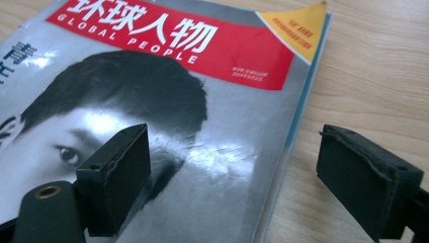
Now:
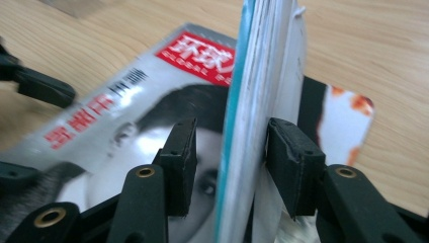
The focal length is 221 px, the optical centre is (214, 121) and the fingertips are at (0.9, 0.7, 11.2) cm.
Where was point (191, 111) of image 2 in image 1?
[95, 88]
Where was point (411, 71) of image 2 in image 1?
out of view
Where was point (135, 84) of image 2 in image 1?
[19, 64]
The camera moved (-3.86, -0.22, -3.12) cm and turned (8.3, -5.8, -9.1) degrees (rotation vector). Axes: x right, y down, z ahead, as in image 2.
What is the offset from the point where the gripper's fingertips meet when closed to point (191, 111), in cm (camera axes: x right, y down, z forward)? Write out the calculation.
Same point in image 1: (95, 88)
Lens distortion: small
Without the rotation = (95, 88) rotated by (-8.3, 5.8, 9.1) degrees = (128, 105)
Parallax in x = 128 - 191 = -63 px
Pixels from centre = 128 - 214 = -86 px
Depth = (focal length × move right - pixels from centre × move ahead) / parallax = (221 × (-3.86) - (-86) × (-3.12)) / (-63) = (-853.06 - 268.32) / (-63) = -1121.38 / (-63) = 17.8 cm
Right of the camera = (x - centre x) × depth / focal length = (191 - 214) × 17.8 / 221 = -1.9 cm
Down from the camera = (y - centre y) × depth / focal length = (111 - 121) × 17.8 / 221 = -0.8 cm
From the fingertips = (right, down, depth) - fingertips = (-1.9, -0.8, 17.8) - (0.9, 0.7, 11.2) = (-2.8, -1.5, 6.6) cm
Between the fingers? no
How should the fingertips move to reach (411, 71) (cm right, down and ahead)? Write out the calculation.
Same point in image 1: out of view, so can't triangulate
Depth ≈ 19.9 cm
Right of the camera ≈ 18.0 cm
Down from the camera ≈ -4.5 cm
From the fingertips = (right, down, depth) - fingertips = (18.0, -4.5, 19.9) - (0.9, 0.7, 11.2) = (17.1, -5.2, 8.7) cm
Between the fingers? no
